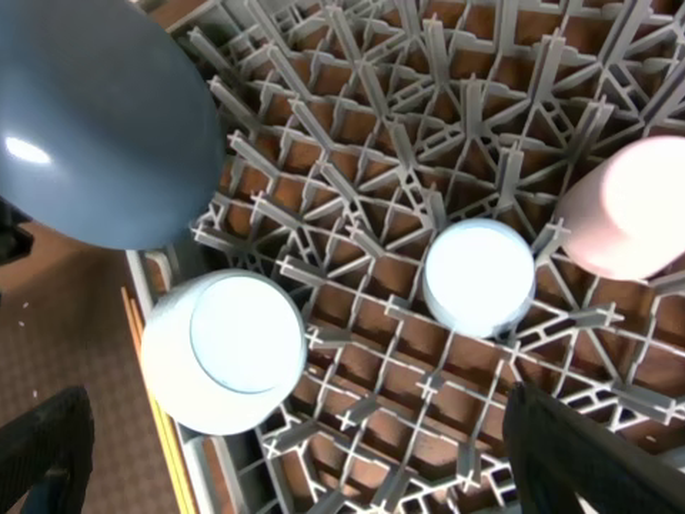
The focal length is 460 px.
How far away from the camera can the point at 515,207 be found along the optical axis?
13.86 inches

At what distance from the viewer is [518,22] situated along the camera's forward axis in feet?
1.243

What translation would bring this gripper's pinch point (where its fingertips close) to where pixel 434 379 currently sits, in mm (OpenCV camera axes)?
(65, 41, 199)

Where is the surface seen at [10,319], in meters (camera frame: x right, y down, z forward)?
(-0.367, 0.069, 0.480)

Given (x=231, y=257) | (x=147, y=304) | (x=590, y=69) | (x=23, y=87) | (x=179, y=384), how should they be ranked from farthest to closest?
(x=231, y=257) > (x=590, y=69) > (x=147, y=304) > (x=179, y=384) > (x=23, y=87)

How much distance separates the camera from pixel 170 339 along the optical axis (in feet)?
0.948

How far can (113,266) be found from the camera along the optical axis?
1.489ft

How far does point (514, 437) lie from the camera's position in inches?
3.75

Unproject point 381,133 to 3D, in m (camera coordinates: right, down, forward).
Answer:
(0.032, -0.104, 0.394)

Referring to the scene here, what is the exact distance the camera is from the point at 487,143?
37.3 centimetres

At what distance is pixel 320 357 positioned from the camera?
1.254 ft

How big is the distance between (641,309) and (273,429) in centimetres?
28.3

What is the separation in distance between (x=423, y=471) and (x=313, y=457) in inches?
3.38

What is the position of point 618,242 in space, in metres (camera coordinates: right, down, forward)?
(0.147, -0.008, 0.260)

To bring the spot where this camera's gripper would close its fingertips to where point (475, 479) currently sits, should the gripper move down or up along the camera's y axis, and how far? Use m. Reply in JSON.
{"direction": "down", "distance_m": 0.113}

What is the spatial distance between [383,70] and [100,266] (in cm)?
33.6

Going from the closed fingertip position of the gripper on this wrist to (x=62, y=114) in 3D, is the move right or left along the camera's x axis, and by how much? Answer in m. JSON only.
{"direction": "left", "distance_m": 0.134}

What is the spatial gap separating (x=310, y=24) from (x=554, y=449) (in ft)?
1.410

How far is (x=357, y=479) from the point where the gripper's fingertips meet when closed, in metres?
0.297

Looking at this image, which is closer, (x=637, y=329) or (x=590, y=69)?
(x=637, y=329)

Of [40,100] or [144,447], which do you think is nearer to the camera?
[40,100]

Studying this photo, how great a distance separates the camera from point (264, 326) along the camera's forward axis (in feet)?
1.038

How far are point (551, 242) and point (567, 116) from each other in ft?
0.419

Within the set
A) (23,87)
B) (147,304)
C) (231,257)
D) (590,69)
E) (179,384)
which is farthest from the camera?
(231,257)

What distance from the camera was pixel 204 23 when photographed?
1.381ft

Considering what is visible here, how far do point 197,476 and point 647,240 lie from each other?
0.965 feet

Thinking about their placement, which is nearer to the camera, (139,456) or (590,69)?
(590,69)
